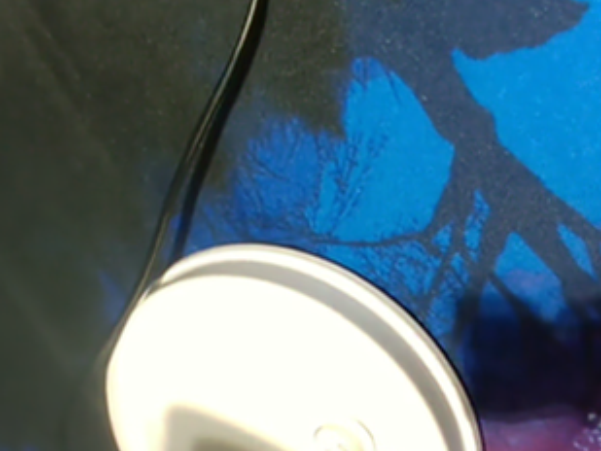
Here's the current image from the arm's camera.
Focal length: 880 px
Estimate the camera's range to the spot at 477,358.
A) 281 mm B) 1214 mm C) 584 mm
A
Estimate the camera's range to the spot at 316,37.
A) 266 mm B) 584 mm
A
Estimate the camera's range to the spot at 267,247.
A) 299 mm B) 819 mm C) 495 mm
A
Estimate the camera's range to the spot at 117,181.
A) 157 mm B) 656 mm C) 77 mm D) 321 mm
D
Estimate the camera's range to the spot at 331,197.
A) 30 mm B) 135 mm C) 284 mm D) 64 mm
C
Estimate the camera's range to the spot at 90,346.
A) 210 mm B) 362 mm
B
